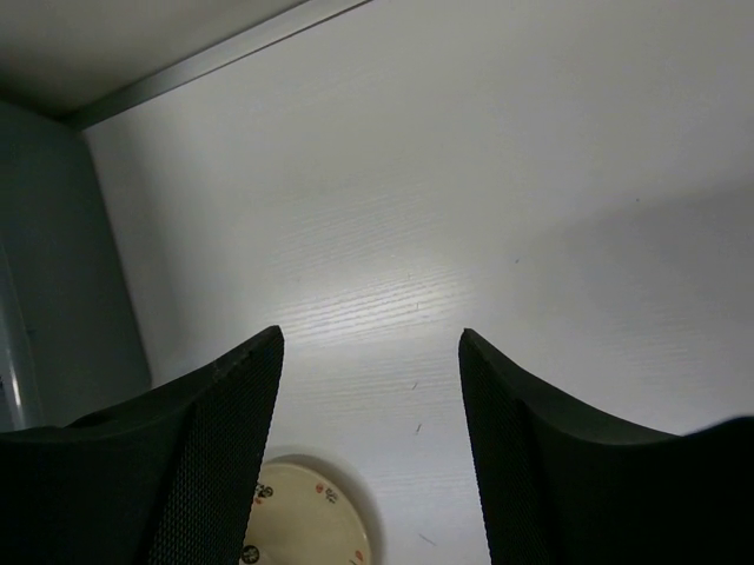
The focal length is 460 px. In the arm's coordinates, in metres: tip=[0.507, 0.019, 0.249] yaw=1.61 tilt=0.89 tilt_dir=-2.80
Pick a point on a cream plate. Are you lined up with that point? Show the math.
Cream plate: at (304, 523)
Spot straight below the gripper: (480, 294)
Error right in the image ~ -0.160 m
Error up in the image ~ -0.220 m
Image right, in the arm's axes = (cos(yaw), sin(yaw)) = (cos(1.61), sin(1.61)) = (-0.039, 0.999)
Image up, in the arm's axes = (-sin(yaw), cos(yaw)) = (-0.999, -0.039)
Move = error right * image right + error up * image up = -0.160 * (-0.039, 0.999) + (-0.220) * (-0.999, -0.039) = (0.226, -0.151) m
New position = tip + move = (0.507, 0.019) + (0.226, -0.151) = (0.733, -0.132) m
Distance to move = sqrt(0.226**2 + (-0.151)**2) = 0.272 m
Lined up (within 0.02 m)? 0.272 >= 0.02, so no
